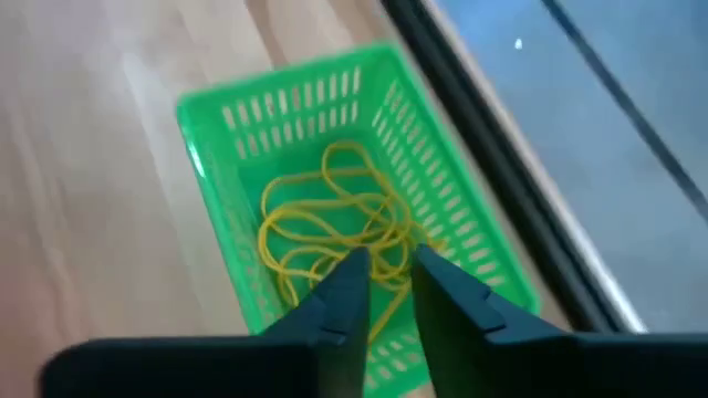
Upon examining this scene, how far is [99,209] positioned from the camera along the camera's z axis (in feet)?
0.636

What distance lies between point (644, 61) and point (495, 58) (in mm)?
719

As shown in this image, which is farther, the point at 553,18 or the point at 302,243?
the point at 553,18

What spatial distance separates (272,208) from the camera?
0.679 feet

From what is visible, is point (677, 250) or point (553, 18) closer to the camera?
point (677, 250)

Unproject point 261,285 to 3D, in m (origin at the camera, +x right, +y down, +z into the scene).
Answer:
(-0.045, 0.040, 0.164)

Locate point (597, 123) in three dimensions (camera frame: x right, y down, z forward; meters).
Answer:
(0.941, -0.301, 1.416)

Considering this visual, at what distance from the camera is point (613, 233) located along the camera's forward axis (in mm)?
1255

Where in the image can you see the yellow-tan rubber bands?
(331, 226)

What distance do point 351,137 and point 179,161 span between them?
10.3 centimetres

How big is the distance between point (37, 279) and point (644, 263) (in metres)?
1.565

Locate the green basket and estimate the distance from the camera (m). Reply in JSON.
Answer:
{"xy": [444, 210], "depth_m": 0.187}

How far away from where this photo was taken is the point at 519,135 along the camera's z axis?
245 mm

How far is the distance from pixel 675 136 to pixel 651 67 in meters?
0.341

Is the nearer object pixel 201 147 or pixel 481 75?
pixel 201 147

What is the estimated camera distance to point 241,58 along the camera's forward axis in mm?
239

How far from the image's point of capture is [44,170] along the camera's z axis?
0.197m

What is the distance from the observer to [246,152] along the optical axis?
202 mm

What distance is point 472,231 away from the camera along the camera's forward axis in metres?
0.171
